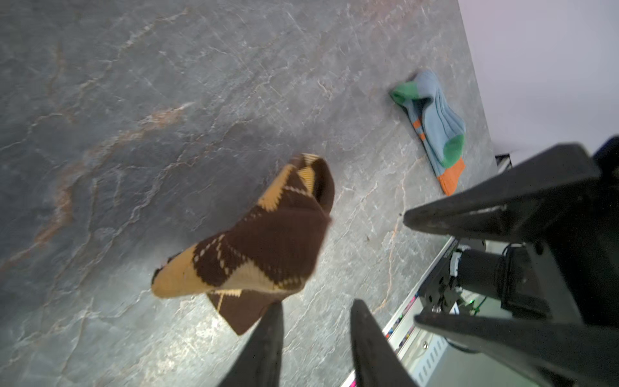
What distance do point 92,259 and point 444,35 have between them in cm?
51.9

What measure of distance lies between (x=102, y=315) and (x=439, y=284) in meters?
0.380

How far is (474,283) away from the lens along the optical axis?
311mm

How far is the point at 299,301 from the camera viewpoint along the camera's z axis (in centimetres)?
21.3

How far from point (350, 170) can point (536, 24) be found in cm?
43.3

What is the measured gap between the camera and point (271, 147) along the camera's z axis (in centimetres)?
20.2

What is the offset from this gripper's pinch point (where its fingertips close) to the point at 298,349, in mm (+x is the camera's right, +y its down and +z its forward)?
(-14, 94, 116)

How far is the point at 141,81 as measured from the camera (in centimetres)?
15.4

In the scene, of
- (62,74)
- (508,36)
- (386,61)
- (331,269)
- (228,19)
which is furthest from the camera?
(508,36)

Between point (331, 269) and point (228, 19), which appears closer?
point (228, 19)

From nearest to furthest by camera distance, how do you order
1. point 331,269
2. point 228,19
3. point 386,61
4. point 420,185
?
point 228,19, point 331,269, point 386,61, point 420,185

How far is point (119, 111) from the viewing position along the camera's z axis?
14.8 cm

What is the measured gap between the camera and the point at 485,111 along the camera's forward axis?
46.4 cm

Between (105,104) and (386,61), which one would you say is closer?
(105,104)

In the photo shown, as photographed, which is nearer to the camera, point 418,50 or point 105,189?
point 105,189

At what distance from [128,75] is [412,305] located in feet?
1.254

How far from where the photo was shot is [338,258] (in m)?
0.238

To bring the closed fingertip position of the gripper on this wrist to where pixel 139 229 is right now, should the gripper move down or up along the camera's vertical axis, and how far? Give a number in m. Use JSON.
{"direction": "up", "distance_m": 0.025}

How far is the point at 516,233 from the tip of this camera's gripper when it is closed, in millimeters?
116

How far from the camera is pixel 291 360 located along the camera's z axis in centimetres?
20.7

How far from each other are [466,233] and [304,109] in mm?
170

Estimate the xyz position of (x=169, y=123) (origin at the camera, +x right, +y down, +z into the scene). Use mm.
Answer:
(-106, -47, 162)

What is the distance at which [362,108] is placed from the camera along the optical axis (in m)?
0.265

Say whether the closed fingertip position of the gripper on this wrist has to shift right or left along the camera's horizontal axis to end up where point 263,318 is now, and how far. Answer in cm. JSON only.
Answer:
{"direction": "left", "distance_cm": 1.8}

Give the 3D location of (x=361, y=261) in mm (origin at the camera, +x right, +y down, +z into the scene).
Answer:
(58, 78, 256)

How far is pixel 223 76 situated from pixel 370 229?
214 mm

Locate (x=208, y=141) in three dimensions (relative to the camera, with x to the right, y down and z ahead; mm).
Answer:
(-84, -37, 175)
